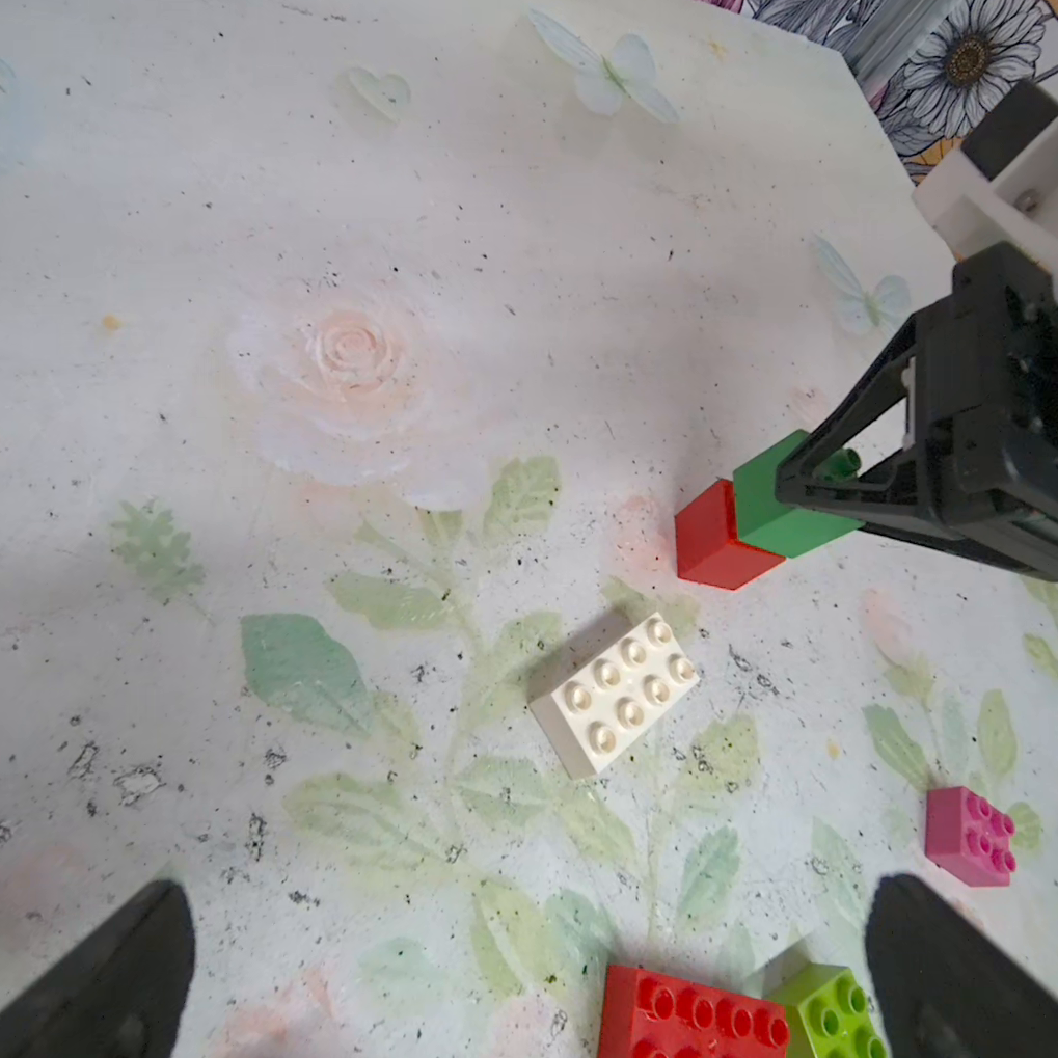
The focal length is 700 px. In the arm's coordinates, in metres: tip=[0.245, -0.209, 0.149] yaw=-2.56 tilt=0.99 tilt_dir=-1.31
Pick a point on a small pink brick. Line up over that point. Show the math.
Small pink brick: pixel (973, 851)
Where the gripper would land: (332, 904)
Error right in the image ≈ 0.283 m
Error up in the image ≈ 0.016 m
Image right, in the arm's axes = (cos(yaw), sin(yaw)) = (cos(-2.56), sin(-2.56)) = (-0.836, -0.549)
Image up, in the arm's axes = (-sin(yaw), cos(yaw)) = (0.549, -0.836)
Move = error right × image right + error up × image up = 0.283 × (-0.836, -0.549) + 0.016 × (0.549, -0.836) = (-0.228, -0.169) m
New position = tip + move = (0.245, -0.209) + (-0.228, -0.169) = (0.017, -0.378) m
Length of the move = √((-0.228)² + (-0.169)²) = 0.284 m
Already lined up (within 0.02 m)? 0.284 ≥ 0.02, so no
